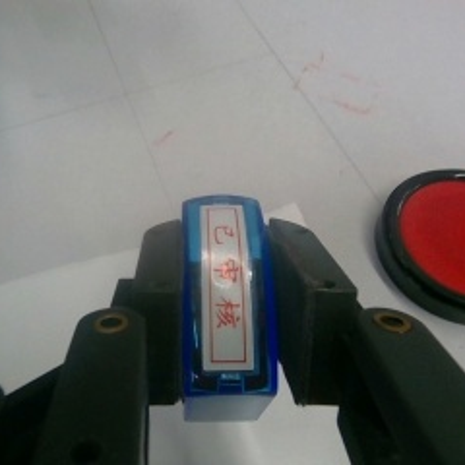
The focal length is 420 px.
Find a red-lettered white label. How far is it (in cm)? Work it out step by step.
Location: (225, 268)
Endpoints: (225, 206), (228, 370)
Apparent size = √((228 − 225)² + (370 − 206)²) = 164 px
True size ≈ 3.6 cm
Depth = focal length × true size ÷ apparent size = 420 × 3.6 ÷ 164 = 9.2 cm
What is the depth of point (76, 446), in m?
0.05
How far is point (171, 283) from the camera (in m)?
0.08
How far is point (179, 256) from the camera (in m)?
0.09
